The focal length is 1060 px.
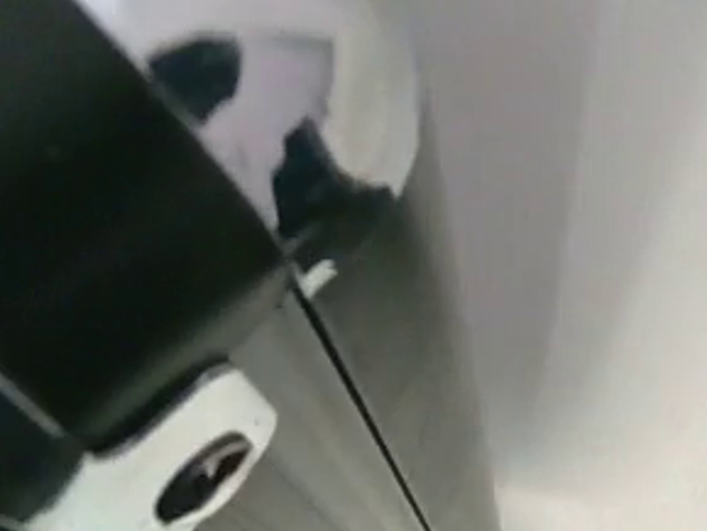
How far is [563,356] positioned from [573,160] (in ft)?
0.15

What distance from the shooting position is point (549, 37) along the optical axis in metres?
0.25

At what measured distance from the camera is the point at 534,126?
0.826ft

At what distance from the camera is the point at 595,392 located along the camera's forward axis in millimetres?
243

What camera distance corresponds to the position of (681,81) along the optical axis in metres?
0.23

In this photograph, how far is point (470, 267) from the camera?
26.0cm

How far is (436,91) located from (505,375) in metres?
0.07

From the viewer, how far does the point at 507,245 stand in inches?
10.04

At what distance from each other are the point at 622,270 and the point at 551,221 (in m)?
0.02

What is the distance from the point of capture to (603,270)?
0.796 feet

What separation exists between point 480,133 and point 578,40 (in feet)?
0.11

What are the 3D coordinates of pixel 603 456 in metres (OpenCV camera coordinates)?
(0.058, 0.045, 0.242)

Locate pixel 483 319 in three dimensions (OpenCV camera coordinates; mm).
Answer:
(32, 13, 258)

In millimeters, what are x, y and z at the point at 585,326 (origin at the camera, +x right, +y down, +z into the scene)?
(55, 14, 244)

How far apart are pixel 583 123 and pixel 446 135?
0.04m

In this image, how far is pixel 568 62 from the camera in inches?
9.75

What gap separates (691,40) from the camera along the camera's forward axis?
232 millimetres
